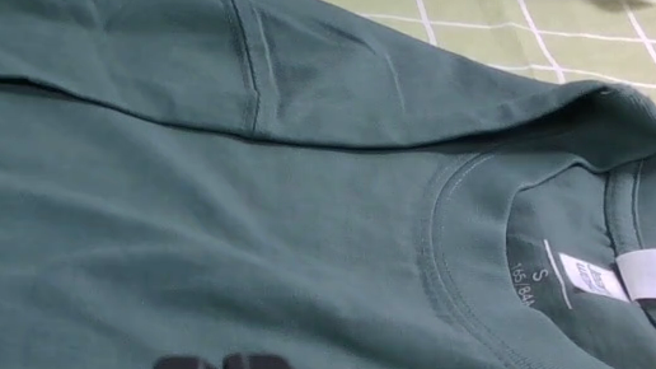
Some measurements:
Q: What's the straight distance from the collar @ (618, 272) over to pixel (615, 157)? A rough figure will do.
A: 7 centimeters
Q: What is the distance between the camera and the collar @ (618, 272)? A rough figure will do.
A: 41 centimeters
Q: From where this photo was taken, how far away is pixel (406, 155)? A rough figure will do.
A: 45 centimeters
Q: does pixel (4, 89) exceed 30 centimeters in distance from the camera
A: Yes
